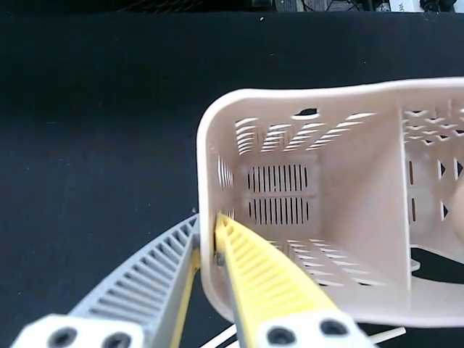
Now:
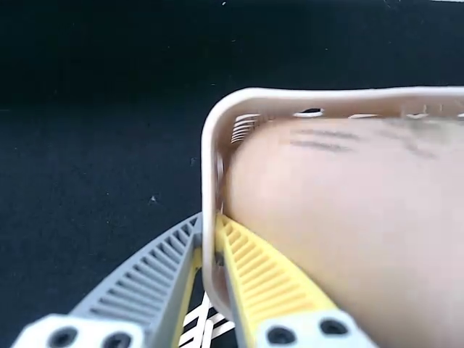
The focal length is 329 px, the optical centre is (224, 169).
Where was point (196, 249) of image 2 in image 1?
on the gripper
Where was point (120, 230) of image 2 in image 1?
hidden
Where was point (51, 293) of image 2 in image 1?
hidden
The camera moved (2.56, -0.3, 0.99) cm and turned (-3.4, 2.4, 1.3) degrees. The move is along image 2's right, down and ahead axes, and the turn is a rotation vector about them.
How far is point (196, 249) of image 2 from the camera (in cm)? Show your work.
In image 1: it moves with the camera, so can't triangulate
Depth ~ 11.1 cm
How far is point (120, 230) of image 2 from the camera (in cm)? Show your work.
In image 1: hidden, so can't triangulate
Depth ~ 26.5 cm
